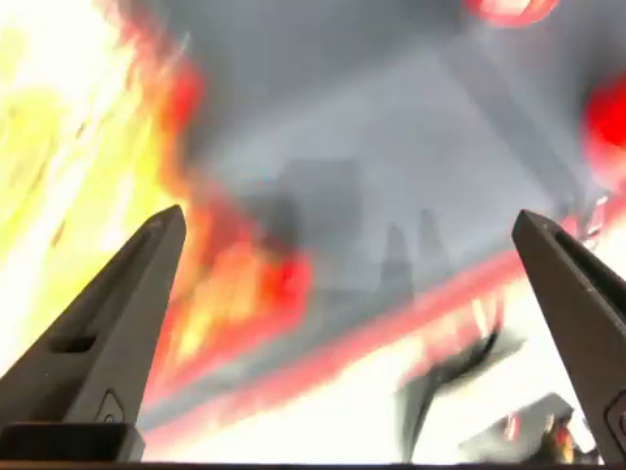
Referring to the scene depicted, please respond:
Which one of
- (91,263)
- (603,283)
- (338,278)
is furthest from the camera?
(338,278)

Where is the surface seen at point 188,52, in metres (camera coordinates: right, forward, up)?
(-0.079, 0.275, 0.115)

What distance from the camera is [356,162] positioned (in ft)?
0.805

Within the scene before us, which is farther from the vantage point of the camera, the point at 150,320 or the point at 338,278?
the point at 338,278

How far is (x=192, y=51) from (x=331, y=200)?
135 millimetres

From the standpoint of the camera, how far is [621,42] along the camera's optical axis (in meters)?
0.259

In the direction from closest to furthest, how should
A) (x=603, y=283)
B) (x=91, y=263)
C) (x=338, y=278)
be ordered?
(x=603, y=283) → (x=91, y=263) → (x=338, y=278)

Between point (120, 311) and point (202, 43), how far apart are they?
0.776 feet

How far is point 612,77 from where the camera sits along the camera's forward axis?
0.253 m

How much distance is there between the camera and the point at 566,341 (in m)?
0.102

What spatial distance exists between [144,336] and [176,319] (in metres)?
0.113

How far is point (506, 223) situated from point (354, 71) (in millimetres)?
127

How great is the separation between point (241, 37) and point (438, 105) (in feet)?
0.431

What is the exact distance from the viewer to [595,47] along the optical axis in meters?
0.259

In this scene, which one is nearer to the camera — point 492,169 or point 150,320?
point 150,320

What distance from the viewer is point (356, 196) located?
0.785 feet

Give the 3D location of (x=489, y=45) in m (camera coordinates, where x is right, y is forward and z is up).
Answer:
(0.108, 0.264, 0.116)

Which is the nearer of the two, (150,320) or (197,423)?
(150,320)

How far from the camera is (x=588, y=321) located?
9.3 cm

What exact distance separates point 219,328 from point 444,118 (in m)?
0.171

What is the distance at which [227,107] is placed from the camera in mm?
262

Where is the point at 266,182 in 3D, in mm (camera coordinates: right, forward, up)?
(-27, 245, 29)

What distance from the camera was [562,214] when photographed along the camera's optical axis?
0.752ft
